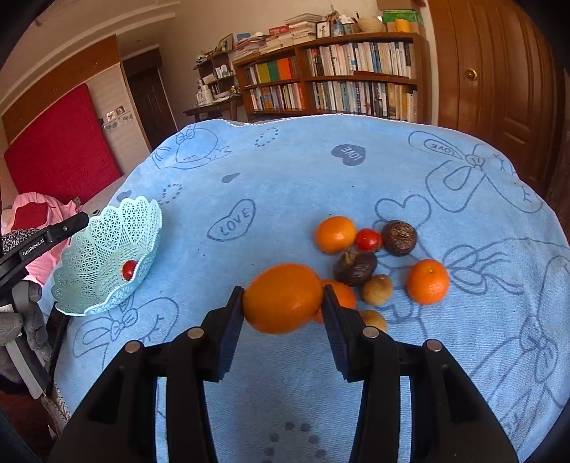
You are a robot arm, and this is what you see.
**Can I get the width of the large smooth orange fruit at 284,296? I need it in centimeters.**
4.3

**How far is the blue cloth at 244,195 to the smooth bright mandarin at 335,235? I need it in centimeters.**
17.3

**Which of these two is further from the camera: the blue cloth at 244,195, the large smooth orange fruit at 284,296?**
blue cloth

